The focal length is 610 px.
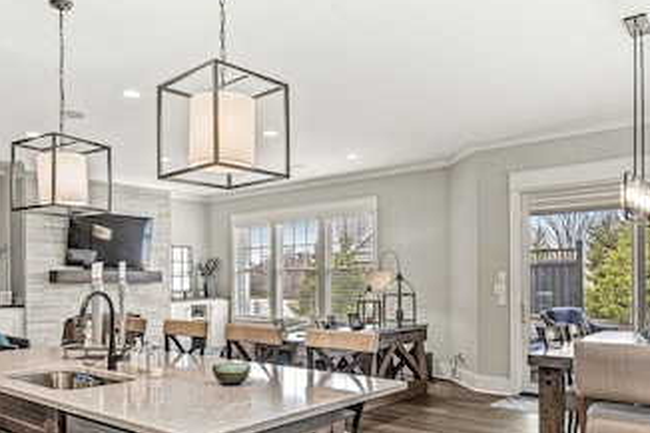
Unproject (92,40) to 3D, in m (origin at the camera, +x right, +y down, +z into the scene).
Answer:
(-1.47, -1.09, 3.87)

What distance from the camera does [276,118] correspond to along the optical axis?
5777 mm

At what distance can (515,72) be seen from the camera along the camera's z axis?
4.75 m

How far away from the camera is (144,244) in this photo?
8.70m

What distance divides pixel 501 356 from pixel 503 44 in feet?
12.4

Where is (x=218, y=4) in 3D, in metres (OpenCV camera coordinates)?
(-0.59, -1.13, 3.43)

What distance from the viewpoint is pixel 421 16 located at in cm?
373

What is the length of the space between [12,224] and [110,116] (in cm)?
310

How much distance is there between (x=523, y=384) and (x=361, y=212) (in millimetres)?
3243

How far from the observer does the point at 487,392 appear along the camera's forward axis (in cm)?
680

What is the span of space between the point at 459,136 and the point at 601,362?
12.7 ft

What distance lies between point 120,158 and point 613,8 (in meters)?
5.45

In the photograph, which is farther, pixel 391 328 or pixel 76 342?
pixel 391 328

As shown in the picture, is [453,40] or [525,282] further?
[525,282]

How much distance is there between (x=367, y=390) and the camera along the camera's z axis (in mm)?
2313

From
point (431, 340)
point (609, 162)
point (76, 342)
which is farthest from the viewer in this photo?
point (431, 340)

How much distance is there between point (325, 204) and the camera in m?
9.13

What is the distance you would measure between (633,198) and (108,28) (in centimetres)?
345

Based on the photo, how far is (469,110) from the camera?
575 cm

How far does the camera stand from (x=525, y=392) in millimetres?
6673

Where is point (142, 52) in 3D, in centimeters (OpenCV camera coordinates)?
(-122, -107, 409)

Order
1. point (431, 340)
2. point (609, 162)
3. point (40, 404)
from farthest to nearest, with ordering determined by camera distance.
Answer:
point (431, 340) → point (609, 162) → point (40, 404)

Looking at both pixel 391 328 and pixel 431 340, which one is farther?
pixel 431 340
